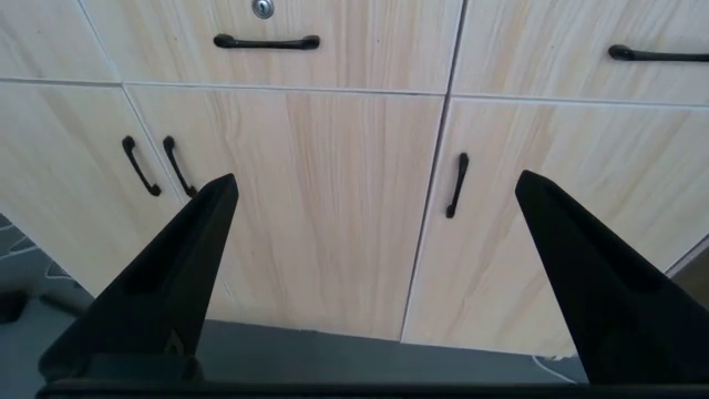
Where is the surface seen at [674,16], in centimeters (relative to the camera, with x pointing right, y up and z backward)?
(29.8, 16.9, -33.1)

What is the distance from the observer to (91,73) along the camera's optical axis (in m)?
0.439

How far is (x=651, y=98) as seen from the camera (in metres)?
0.395

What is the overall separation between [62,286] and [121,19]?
46.18 inches

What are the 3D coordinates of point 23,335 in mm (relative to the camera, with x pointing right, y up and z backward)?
(-993, -412, -1092)

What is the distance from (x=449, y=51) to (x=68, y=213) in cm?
76.2

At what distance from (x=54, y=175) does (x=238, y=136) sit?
1.235 ft

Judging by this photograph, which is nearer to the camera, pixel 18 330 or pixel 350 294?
pixel 350 294

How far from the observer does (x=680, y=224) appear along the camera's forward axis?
1.736 ft

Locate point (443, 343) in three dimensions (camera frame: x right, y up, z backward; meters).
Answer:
(0.250, -0.391, -0.980)

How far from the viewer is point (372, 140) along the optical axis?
18.65 inches

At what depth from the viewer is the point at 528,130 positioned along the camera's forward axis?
439 millimetres

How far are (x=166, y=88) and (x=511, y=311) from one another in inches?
30.88

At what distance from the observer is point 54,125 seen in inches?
20.45

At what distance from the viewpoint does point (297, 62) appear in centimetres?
39.9

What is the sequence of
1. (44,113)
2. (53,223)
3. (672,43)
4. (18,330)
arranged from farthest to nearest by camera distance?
(18,330)
(53,223)
(44,113)
(672,43)

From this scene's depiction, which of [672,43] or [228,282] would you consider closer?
[672,43]

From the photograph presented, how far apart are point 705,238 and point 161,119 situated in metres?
0.819

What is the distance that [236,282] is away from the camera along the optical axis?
0.844 metres

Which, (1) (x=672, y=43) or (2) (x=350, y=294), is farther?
(2) (x=350, y=294)

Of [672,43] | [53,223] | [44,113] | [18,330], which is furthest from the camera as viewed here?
[18,330]

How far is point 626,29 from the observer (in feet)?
1.134

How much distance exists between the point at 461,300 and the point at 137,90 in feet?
2.295
